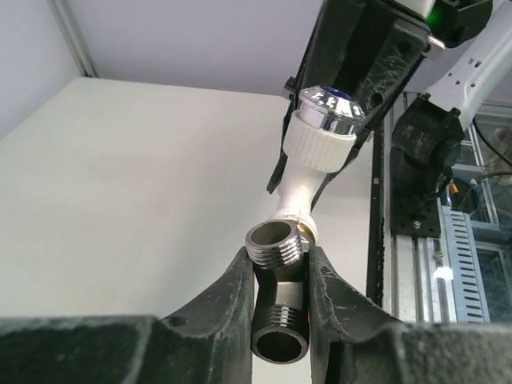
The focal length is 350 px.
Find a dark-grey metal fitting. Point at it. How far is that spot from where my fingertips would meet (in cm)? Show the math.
Where the fingertips would meet: pixel (281, 257), depth ≈ 14.9 cm
Dark-grey metal fitting: pixel (273, 244), depth ≈ 12.9 cm
Ahead = object depth - fingertip depth = 12.9 - 14.9 = -2.0 cm
Right of the fingertips ≈ -0.3 cm
Down from the fingertips ≈ -0.7 cm
Straight-line distance = √(ahead² + right² + down²) = √((-2.0)² + (-0.3)² + (-0.7)²) = 2.1 cm
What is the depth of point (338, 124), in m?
0.175
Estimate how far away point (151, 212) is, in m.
0.536
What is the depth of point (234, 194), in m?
0.563
